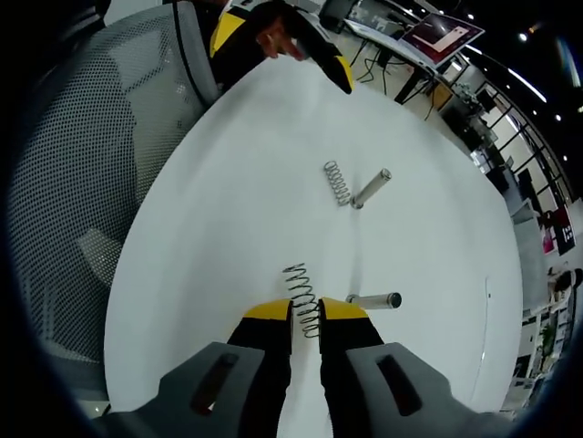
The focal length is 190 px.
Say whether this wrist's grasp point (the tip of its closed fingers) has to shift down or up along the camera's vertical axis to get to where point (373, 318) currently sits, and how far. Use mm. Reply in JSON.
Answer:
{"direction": "down", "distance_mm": 36}

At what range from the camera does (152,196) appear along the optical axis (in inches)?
5.75

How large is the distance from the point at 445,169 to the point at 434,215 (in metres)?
0.20

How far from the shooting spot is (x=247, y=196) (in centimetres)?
17.6

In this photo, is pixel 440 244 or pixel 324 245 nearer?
pixel 324 245

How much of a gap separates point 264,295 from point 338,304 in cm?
6.6

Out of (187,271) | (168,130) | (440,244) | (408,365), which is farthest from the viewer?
(440,244)

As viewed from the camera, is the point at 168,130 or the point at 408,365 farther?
the point at 168,130

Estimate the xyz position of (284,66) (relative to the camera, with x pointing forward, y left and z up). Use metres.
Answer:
(0.338, 0.034, 0.338)

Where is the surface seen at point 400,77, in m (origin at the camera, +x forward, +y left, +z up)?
(3.004, -2.218, 3.075)

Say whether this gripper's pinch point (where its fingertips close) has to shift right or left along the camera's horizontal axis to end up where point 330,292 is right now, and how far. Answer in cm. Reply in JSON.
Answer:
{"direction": "right", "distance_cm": 2.3}

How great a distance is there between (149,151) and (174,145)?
0.04 meters

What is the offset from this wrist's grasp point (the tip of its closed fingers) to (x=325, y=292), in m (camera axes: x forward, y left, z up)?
(0.032, -0.018, -0.004)

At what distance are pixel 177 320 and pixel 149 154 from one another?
0.17 metres

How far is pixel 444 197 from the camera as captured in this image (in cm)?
29.1

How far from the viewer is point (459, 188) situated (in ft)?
1.12

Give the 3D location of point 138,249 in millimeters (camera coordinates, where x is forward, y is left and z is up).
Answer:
(123, 139, -28)

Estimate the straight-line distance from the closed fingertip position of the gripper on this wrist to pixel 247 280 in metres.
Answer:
0.05

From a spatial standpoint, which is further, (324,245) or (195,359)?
(324,245)

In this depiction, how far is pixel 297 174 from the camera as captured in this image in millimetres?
204

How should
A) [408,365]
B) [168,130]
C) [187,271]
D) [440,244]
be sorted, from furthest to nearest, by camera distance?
[440,244]
[168,130]
[187,271]
[408,365]

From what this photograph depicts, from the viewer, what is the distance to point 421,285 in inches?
7.49

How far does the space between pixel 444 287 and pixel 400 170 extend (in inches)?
7.52

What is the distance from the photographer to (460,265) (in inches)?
9.12

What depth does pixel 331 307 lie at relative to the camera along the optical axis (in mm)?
97

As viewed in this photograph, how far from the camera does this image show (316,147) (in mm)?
233
